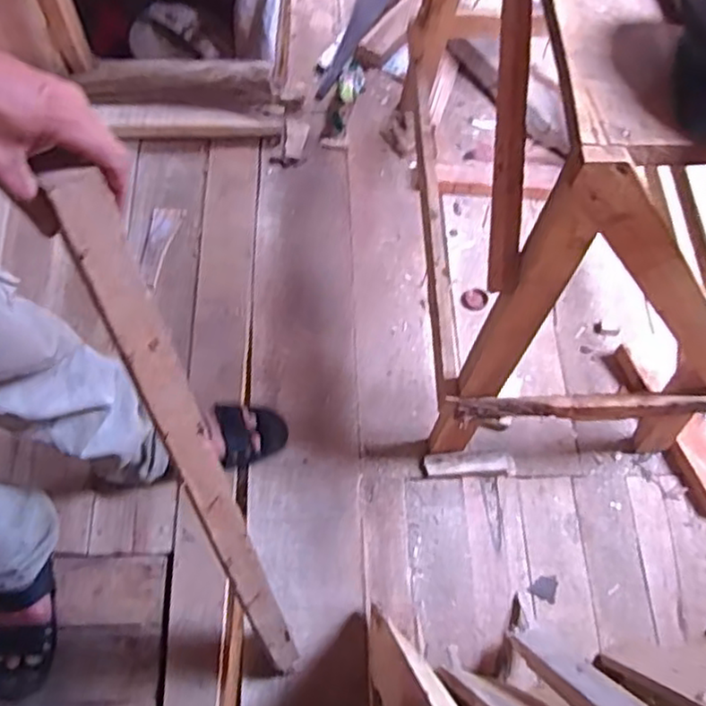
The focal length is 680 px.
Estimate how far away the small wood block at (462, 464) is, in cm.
107.4
